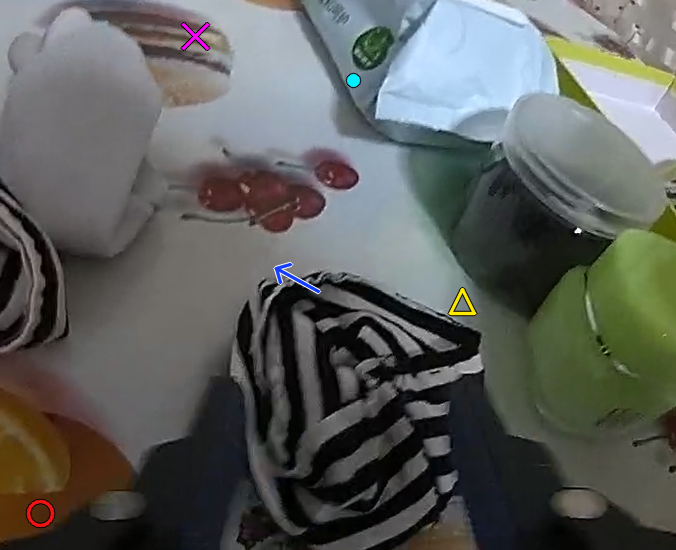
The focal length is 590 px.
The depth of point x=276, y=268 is 201 millimetres.
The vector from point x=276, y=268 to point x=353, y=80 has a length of 112 millimetres.
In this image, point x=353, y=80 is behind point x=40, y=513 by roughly 137 millimetres.
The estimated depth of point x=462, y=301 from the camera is 220 millimetres.
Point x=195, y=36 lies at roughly 277 millimetres from the camera.
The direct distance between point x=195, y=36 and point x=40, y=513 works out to 234 millimetres.
